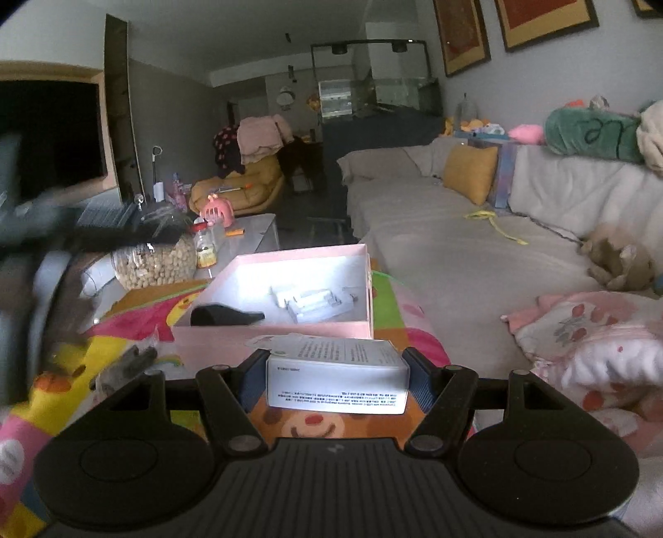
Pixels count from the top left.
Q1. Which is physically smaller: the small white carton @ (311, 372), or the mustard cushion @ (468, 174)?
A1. the small white carton

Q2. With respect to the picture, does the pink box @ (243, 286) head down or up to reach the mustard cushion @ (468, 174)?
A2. up

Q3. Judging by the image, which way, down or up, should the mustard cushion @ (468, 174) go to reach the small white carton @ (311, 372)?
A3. down

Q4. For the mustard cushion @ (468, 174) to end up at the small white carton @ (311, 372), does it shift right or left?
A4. left

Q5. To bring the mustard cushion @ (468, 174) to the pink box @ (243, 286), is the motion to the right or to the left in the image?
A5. left

